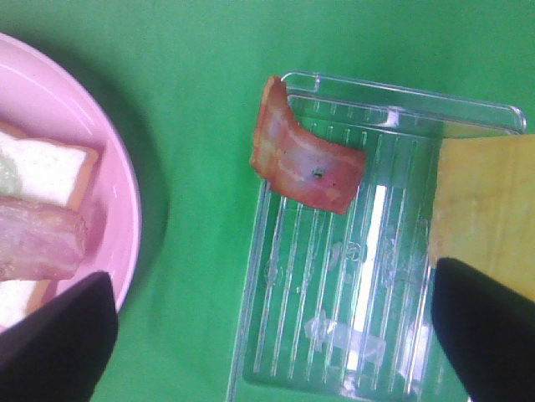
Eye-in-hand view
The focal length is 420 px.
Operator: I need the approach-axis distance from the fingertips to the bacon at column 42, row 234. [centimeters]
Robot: 10.7
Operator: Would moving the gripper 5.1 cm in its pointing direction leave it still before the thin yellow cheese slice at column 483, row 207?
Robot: Yes
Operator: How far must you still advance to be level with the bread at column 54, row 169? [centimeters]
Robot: 12.2
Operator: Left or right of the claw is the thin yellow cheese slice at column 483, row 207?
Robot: right
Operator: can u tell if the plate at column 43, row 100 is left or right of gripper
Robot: left
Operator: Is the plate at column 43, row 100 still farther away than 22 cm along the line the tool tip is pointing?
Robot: No
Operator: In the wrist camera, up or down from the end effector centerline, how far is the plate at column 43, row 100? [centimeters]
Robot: 3.1 up
